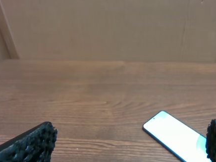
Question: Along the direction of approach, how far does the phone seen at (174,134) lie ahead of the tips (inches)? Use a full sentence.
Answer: The phone seen at (174,134) lies ahead of the gripper tips, along the gripper axis, by 7 in.

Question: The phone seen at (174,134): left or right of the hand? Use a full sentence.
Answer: Relative to the gripper, the phone seen at (174,134) is on the right.

